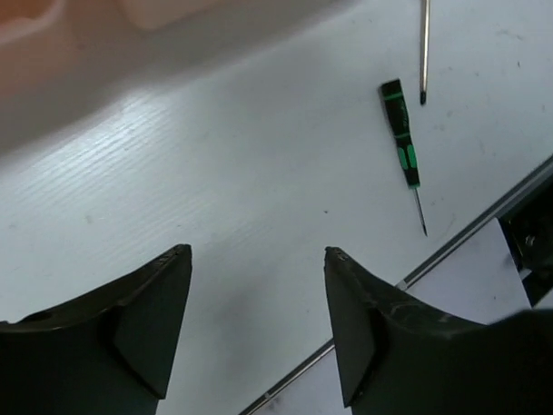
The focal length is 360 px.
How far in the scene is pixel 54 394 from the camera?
0.06 m

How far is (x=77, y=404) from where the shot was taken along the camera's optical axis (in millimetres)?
67

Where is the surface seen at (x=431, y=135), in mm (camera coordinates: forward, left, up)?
(339, -146, 68)

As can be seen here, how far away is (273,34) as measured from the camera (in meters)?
0.29

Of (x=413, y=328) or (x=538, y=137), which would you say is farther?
(x=538, y=137)

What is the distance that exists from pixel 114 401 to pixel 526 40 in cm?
46.2

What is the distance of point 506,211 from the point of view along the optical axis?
371 mm

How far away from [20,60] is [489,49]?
40.3 centimetres

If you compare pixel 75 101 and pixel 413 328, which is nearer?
pixel 413 328

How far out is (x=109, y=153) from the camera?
25.4 cm

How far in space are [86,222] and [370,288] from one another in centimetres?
22.5

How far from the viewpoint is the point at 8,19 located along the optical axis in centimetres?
15.3

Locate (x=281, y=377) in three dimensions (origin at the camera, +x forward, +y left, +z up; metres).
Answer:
(0.307, -0.004, -0.148)

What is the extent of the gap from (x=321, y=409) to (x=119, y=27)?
353 millimetres

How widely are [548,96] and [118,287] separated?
46.0cm

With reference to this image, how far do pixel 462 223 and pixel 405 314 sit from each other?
321 millimetres

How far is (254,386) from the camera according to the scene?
0.983 ft

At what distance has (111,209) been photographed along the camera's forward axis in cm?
25.7

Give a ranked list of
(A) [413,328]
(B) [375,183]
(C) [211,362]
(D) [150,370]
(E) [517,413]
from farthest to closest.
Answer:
(B) [375,183], (C) [211,362], (D) [150,370], (A) [413,328], (E) [517,413]

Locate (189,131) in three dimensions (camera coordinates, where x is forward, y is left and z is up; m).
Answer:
(0.270, 0.066, 0.058)

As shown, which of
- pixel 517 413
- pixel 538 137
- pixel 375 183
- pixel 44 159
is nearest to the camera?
pixel 517 413

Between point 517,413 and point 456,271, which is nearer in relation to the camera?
point 517,413

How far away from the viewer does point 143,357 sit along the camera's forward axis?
96 millimetres
